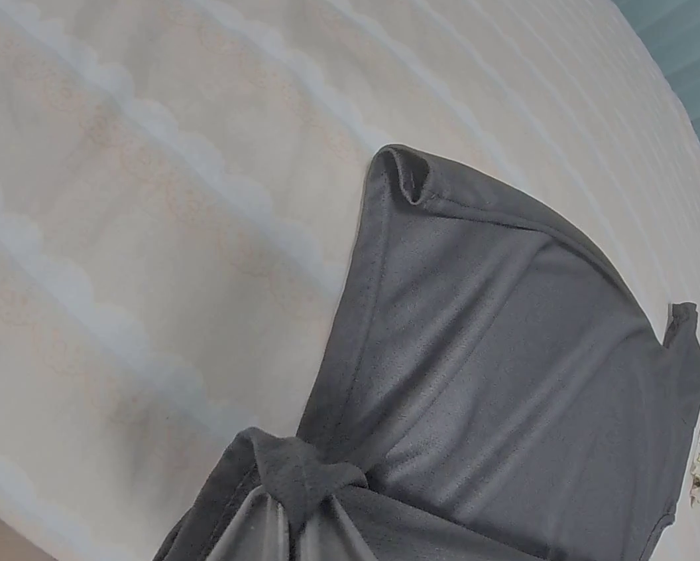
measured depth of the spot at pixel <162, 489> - 10 centimeters
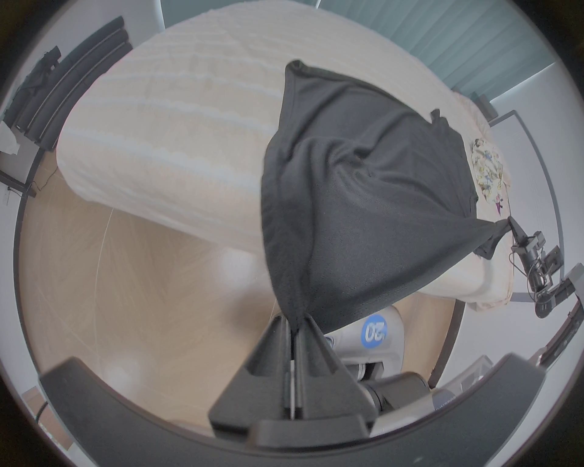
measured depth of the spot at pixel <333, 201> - 18 centimeters
